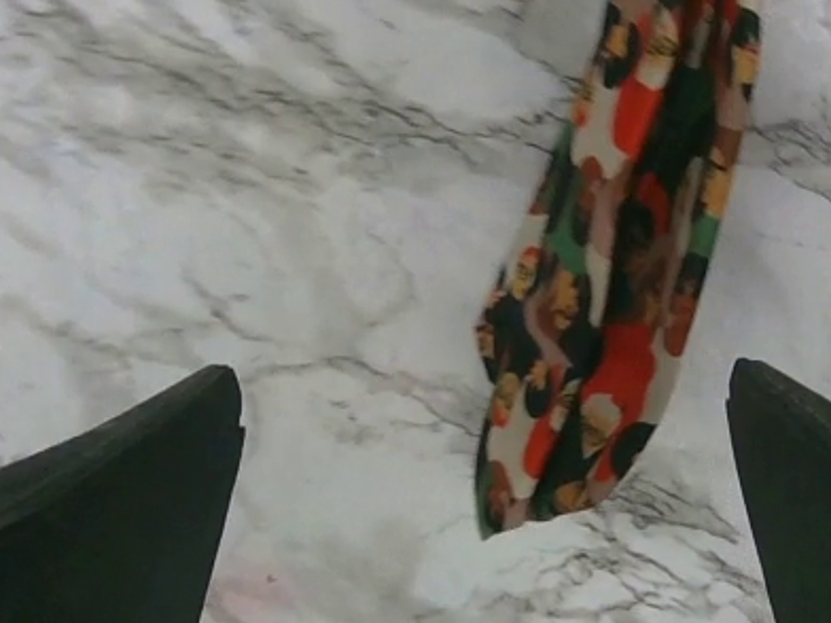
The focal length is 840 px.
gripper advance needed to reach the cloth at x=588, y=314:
3.4 centimetres
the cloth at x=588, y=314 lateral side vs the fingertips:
right
